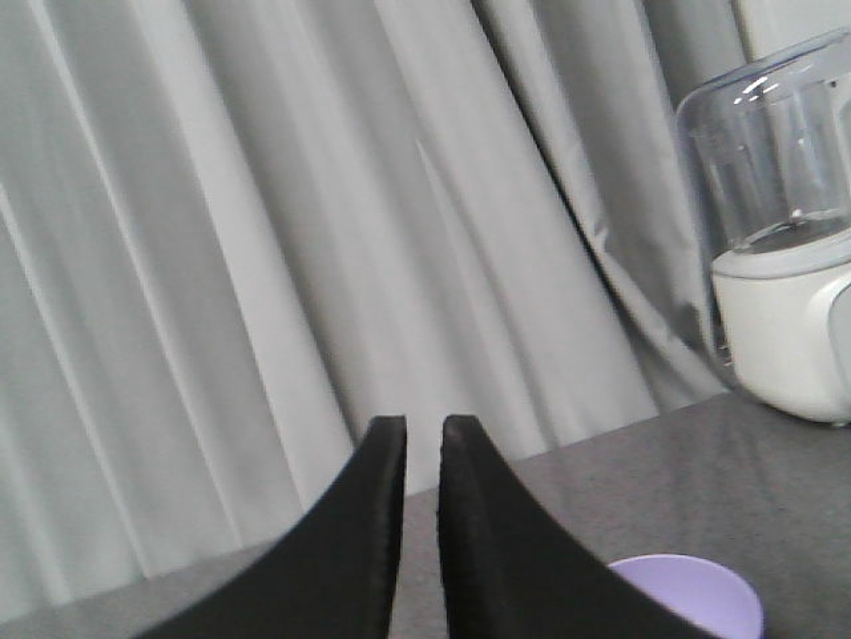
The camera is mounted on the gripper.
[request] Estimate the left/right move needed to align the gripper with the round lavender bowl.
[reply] Right by 18.2cm.
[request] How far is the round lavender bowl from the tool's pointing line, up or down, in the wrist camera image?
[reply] Down by 26.7cm.
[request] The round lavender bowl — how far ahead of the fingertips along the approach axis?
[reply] 24.1cm.
